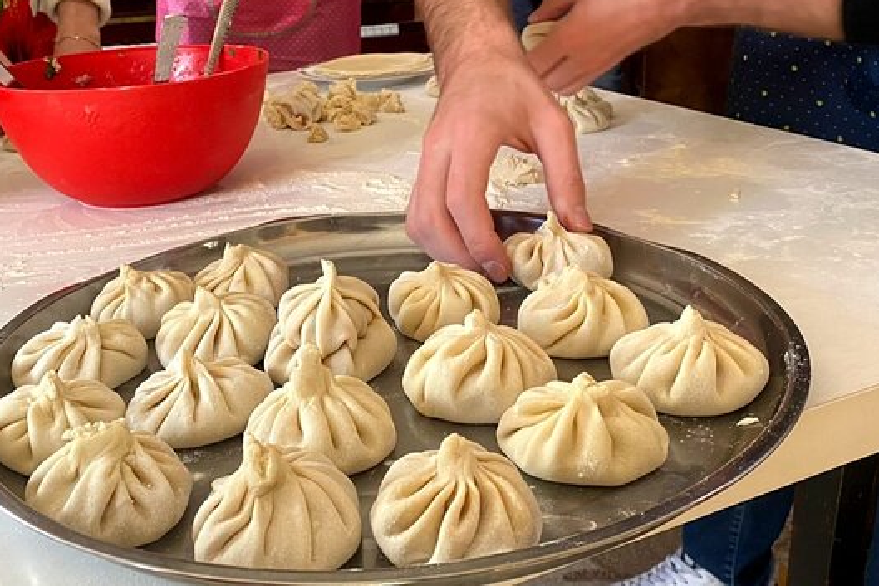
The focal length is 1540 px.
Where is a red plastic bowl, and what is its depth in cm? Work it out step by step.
Location: (133, 122)
Edge pixels: (7, 128), (256, 115)
Size in the image = √((256 - 7)² + (128 - 115)²) = 249 px
True size ≈ 23.5 cm
Depth = focal length × true size / size in the image = 1540 × 23.5 / 249 = 145.3 cm
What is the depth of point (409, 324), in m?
1.217
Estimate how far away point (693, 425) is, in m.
1.092
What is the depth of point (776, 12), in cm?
148.9
